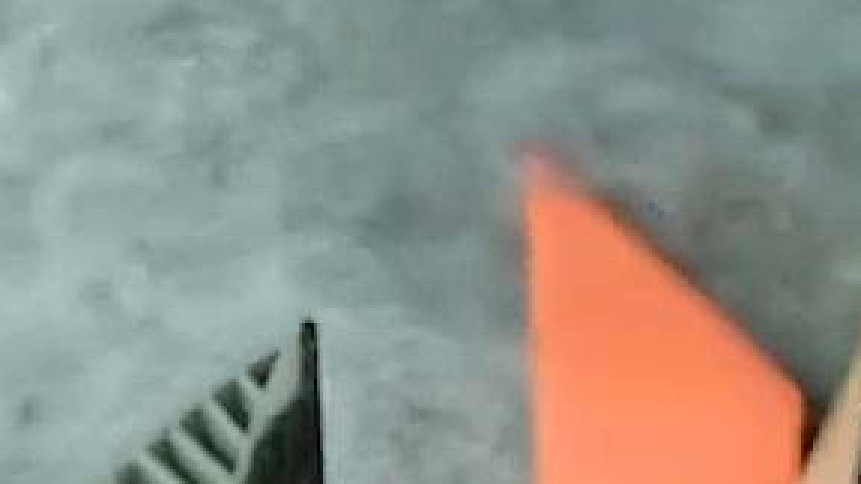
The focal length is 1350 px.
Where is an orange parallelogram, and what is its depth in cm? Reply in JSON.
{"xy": [668, 425], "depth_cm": 13.2}
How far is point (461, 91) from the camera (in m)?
0.127
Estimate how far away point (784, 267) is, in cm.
13.4
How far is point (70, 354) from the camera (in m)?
0.132
